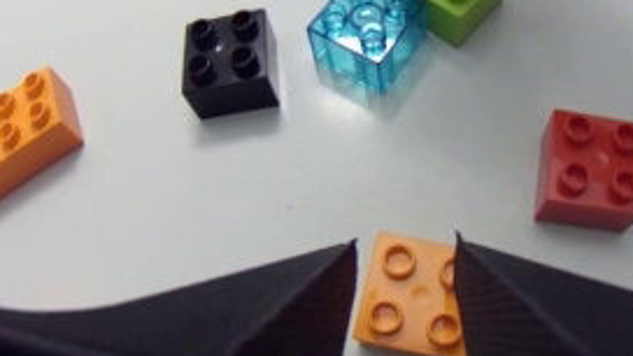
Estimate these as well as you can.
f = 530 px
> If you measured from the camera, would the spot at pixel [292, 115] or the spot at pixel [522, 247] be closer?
the spot at pixel [522, 247]
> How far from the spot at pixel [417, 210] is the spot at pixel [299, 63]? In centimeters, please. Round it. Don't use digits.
seven centimetres
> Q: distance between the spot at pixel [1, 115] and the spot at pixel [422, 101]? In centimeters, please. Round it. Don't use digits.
seventeen centimetres
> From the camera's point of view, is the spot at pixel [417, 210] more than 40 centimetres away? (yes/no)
no
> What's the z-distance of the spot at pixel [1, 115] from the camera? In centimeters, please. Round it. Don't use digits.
nineteen centimetres
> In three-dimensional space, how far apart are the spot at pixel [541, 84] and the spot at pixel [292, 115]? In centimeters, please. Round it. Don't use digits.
nine centimetres
